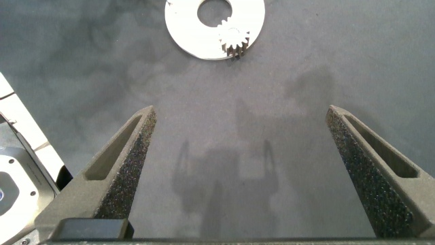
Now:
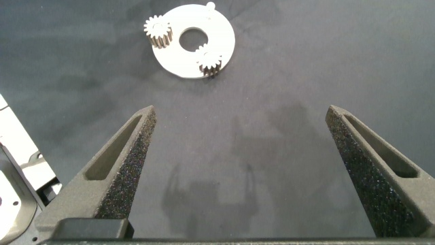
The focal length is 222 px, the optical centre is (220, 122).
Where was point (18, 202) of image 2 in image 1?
[35, 192]
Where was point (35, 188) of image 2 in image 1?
[51, 175]
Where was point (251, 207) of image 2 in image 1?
[280, 211]
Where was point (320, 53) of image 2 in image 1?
[373, 25]
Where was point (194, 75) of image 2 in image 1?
[215, 55]
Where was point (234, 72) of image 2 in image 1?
[263, 51]
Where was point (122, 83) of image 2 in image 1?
[132, 66]
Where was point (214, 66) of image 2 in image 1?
[240, 45]
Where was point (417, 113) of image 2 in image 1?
out of view
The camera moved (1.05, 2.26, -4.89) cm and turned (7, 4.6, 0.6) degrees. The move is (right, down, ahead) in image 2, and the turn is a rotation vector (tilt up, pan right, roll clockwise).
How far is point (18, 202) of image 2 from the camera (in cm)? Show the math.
In image 1: (35, 192)
Lens distortion: small
Without the rotation = (35, 192) rotated by (-7, -4.6, -0.6) degrees = (-7, 232)
Shift in y = 232 − 202 = 30 px
Pixels from centre = 232 − 122 = 110 px
Depth = (focal length × move down − pixels from centre × move ahead) / shift = (222 × 2.26 − 110 × (-4.89)) / 30 = (501.72 − (-537.9)) / 30 = 1039.62 / 30 = 34.7 cm
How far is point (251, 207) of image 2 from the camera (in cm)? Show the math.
In image 1: (280, 211)
Lens distortion: small
Without the rotation = (280, 211) rotated by (-7, -4.6, -0.6) degrees = (265, 242)
Shift in y = 242 − 207 = 35 px
Pixels from centre = 242 − 122 = 120 px
Depth = (focal length × move down − pixels from centre × move ahead) / shift = (222 × 2.26 − 120 × (-4.89)) / 35 = (501.72 − (-586.8)) / 35 = 1088.52 / 35 = 31.1 cm
